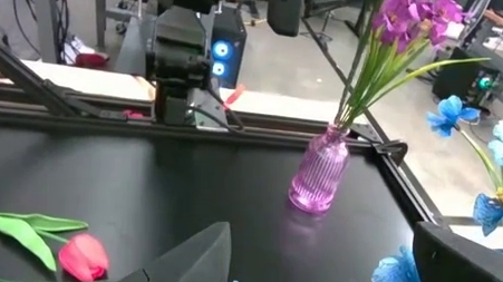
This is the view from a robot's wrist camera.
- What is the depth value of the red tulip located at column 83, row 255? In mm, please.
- The estimated depth of the red tulip located at column 83, row 255 from the camera is 338 mm.
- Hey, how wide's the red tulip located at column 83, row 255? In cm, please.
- The width of the red tulip located at column 83, row 255 is 4.8 cm.
